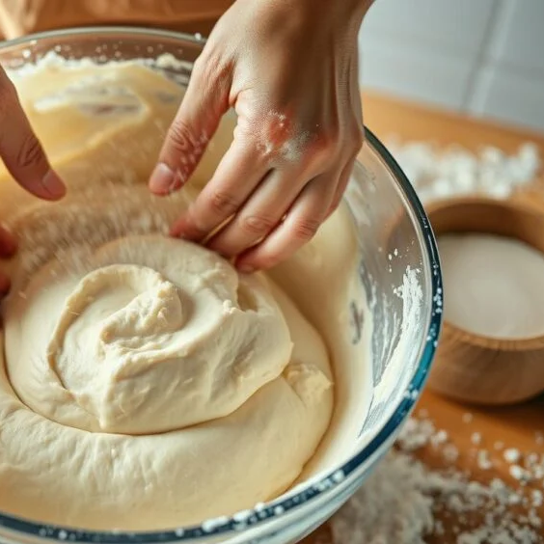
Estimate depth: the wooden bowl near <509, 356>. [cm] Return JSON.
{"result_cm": 80.9}
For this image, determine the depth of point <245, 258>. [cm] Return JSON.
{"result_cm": 80.1}
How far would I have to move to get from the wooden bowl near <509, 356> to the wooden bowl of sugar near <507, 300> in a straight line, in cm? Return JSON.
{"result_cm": 6.1}
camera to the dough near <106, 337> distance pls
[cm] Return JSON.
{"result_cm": 75.3}
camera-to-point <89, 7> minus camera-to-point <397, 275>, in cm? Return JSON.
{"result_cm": 11.7}
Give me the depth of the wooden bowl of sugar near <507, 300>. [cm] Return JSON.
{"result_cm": 85.9}
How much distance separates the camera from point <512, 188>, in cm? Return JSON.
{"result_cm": 96.7}
